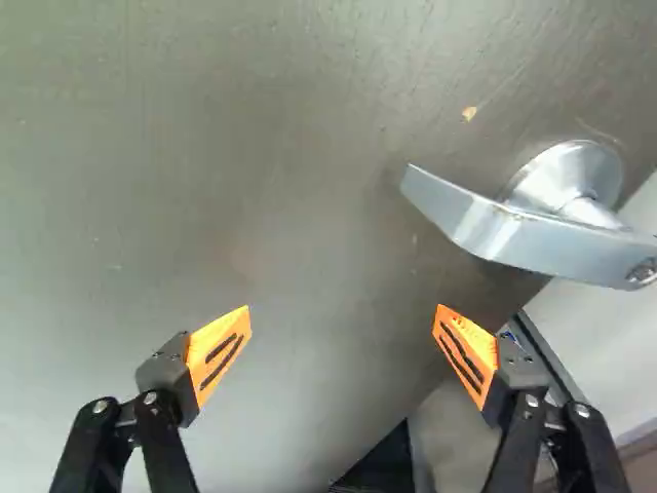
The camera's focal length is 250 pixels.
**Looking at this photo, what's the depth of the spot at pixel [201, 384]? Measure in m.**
It's 0.127 meters away.

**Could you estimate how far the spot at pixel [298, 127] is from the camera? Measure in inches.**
Its depth is about 6.7 inches.

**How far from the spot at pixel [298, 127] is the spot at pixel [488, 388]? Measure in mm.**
About 191 millimeters, straight-line.

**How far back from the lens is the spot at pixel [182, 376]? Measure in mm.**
Roughly 112 millimeters from the viewpoint.

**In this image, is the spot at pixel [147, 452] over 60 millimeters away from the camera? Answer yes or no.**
Yes

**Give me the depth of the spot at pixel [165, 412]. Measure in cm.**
About 9.7 centimeters.

